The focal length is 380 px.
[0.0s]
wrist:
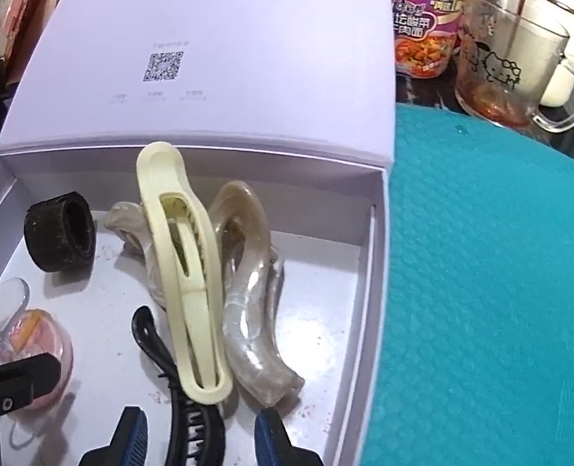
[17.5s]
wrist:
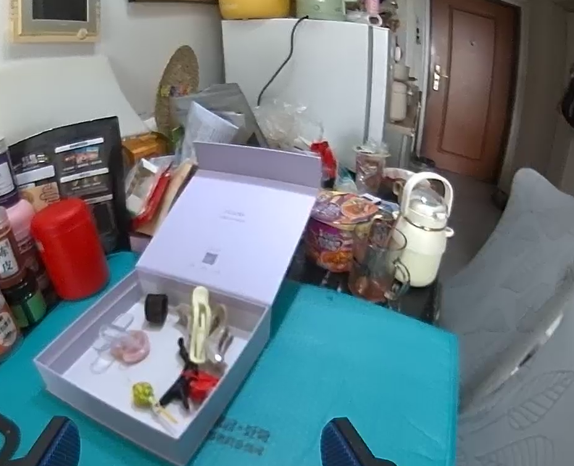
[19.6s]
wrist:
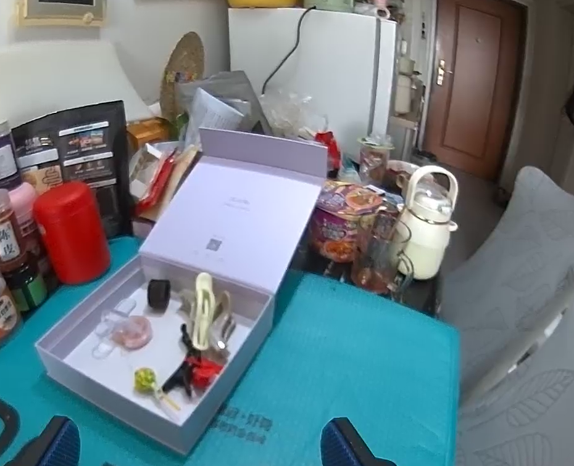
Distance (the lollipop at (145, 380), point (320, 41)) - 1025 mm
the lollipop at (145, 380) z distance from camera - 387 mm
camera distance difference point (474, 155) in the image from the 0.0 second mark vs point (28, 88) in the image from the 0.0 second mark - 39 mm
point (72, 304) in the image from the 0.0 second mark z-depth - 178 mm
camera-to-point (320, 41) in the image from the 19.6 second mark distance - 1035 mm
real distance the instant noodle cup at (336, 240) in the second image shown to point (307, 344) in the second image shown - 204 mm
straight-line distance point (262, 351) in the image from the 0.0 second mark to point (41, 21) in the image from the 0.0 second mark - 301 mm
